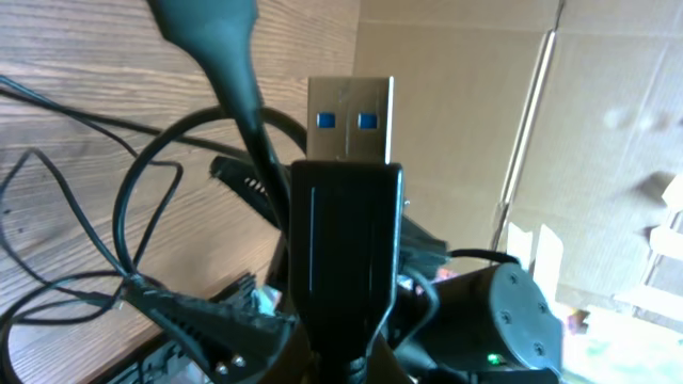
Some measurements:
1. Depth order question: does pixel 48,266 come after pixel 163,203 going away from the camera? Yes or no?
no
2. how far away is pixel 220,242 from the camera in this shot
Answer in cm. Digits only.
58
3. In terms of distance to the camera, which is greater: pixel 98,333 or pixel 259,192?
pixel 98,333
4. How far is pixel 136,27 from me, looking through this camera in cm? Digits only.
37
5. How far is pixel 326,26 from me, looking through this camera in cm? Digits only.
72
